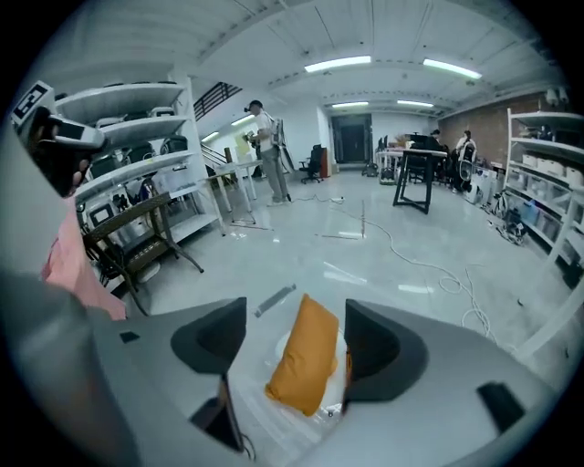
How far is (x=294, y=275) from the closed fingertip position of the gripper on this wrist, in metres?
0.804

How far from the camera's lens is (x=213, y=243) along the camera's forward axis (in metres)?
1.423

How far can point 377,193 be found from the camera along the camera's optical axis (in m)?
2.282

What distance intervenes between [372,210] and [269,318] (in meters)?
1.692

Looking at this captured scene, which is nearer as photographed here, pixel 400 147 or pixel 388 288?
pixel 388 288

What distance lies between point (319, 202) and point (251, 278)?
1.677 m

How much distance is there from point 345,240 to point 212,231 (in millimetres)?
1677

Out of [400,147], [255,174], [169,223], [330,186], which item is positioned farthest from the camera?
[255,174]

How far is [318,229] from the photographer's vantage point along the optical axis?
1.381 metres

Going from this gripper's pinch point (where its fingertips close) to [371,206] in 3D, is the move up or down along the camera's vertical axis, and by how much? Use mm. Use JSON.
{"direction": "up", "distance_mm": 437}

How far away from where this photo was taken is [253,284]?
84.9cm

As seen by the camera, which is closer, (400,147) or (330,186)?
(400,147)

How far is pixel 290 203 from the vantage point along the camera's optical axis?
2.279m

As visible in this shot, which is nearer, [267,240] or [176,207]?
[267,240]

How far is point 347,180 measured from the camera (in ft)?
12.371

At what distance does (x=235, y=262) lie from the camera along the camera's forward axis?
1.077 metres

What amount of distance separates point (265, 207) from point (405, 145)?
7.346 feet

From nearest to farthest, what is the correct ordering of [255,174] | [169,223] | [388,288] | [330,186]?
[388,288] < [169,223] < [330,186] < [255,174]

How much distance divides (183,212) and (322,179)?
149.74 inches

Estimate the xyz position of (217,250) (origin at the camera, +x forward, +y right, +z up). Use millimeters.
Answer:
(1271, -769, -162)

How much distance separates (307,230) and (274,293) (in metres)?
0.773

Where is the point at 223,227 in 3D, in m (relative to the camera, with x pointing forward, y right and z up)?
(1.616, -0.895, 0.083)

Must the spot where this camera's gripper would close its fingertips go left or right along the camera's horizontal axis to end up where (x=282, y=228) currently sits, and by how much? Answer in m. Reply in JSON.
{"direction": "left", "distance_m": 0.125}

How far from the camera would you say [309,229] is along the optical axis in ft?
4.614

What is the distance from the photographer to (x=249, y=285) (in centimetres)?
83.8

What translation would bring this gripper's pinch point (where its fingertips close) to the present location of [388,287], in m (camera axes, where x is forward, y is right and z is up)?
(0.565, 0.543, -0.254)

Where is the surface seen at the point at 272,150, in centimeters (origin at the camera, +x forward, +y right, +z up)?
(190.4, -33.7, 127.2)
